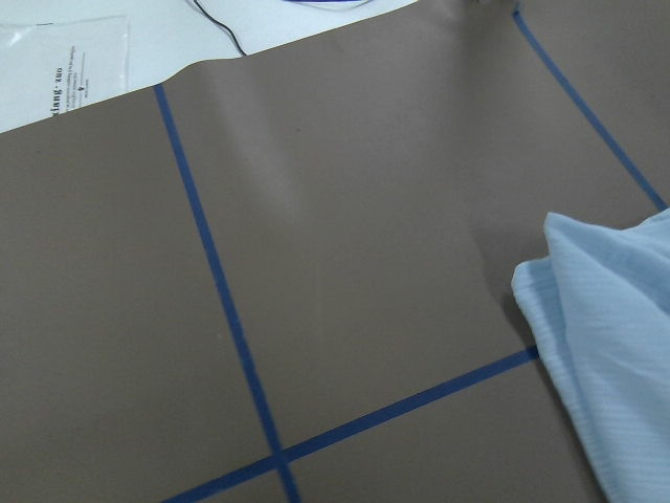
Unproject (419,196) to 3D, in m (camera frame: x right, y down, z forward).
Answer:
(0.079, -0.054, 0.458)

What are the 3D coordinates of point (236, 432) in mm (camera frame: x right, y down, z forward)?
(-78, 139, 380)

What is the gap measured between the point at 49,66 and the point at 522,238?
2.168 ft

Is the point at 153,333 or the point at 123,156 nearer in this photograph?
the point at 153,333

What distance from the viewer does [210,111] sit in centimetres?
50.5

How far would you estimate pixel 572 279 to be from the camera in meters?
0.402

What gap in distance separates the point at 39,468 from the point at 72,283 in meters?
0.153

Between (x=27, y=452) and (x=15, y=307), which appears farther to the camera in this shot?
(x=15, y=307)

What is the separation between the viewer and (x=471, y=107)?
496 mm

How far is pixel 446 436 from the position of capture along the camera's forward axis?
1.223ft

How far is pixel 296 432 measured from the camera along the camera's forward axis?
0.378 metres

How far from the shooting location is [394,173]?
469 millimetres

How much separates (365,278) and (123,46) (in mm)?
525

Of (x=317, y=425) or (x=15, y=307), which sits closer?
(x=317, y=425)

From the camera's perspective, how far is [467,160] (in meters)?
0.471

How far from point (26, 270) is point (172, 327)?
0.152m

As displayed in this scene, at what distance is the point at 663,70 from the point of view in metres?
0.507

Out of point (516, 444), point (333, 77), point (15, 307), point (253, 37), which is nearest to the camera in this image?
point (516, 444)

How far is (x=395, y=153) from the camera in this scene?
1.566 ft

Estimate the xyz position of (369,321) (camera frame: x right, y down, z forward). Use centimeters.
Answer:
(2.8, 5.6, 41.1)

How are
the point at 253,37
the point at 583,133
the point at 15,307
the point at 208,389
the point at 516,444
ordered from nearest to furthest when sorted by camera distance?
the point at 516,444 < the point at 208,389 < the point at 15,307 < the point at 583,133 < the point at 253,37

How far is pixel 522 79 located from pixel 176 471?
49.1 cm

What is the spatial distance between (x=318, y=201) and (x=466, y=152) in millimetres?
152
